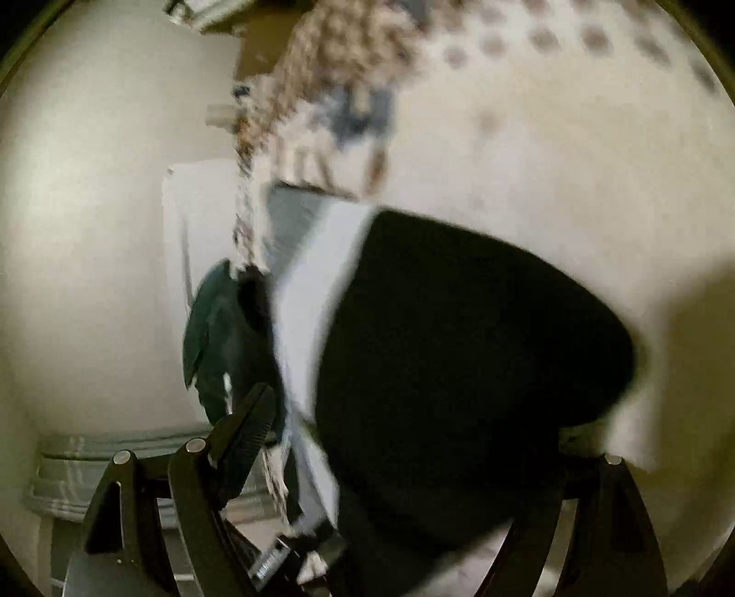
What's the depth to the spot at (x=141, y=250) (metres)? Answer in JSON.
=> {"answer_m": 1.17}
distance from camera to the spot at (x=129, y=306) (metres)? Answer in JSON.
=> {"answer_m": 1.21}
Could you check if the spot at (x=157, y=328) is closer to the camera than 0.85 meters? Answer in JSON.
=> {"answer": false}
the spot at (x=426, y=194) further from lens than the spot at (x=227, y=268)
Answer in JSON.
=> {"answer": false}
Estimate depth: the spot at (x=194, y=151). Measure in metres. Answer in JSON.
=> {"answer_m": 1.14}
Distance of the spot at (x=194, y=151) relative to the spot at (x=129, y=306) (metres)? Answer in JSON.
=> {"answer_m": 0.95}
Guess how far the spot at (x=170, y=226) is from the lens. Measure in metres. Answer in JSON.
=> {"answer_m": 1.21}
Determine the distance from the spot at (x=141, y=250) to the spot at (x=426, y=194). Measure in metres. Answer in JSON.
=> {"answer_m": 1.66}
